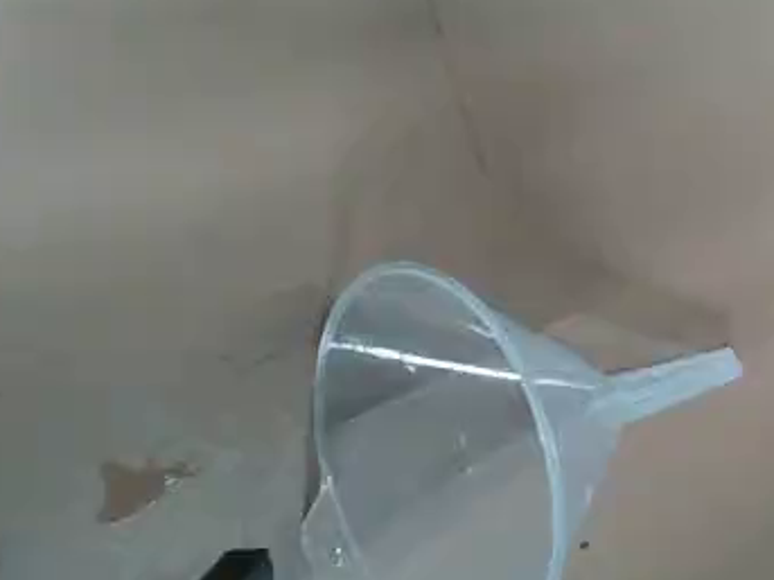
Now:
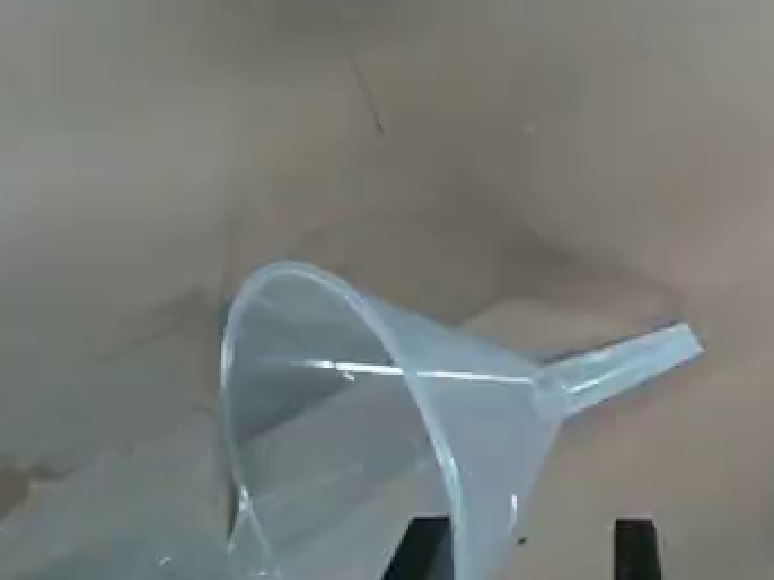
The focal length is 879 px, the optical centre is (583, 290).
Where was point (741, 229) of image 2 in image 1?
out of view
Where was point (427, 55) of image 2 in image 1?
[524, 106]
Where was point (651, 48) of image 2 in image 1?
[717, 99]
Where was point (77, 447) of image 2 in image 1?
[206, 449]
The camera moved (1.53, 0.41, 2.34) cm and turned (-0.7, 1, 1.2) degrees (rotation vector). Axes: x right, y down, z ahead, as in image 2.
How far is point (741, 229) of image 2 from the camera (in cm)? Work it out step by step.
Match in image 1: out of view, so can't triangulate
Depth by eye ≈ 26.5 cm
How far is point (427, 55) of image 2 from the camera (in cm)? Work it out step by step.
Match in image 1: (524, 106)
Lens distortion: small
Without the rotation = (524, 106) rotated by (0.7, -1, -1.2) degrees = (504, 96)
Shift in x = 504 - 427 = 77 px
Pixels from centre = 504 - 583 = -79 px
Depth = (focal length * move right - pixels from centre * move ahead) / shift = (879 * 1.53 - (-79) * 2.34) / 77 = (1344.87 - (-184.86)) / 77 = 1529.73 / 77 = 19.9 cm
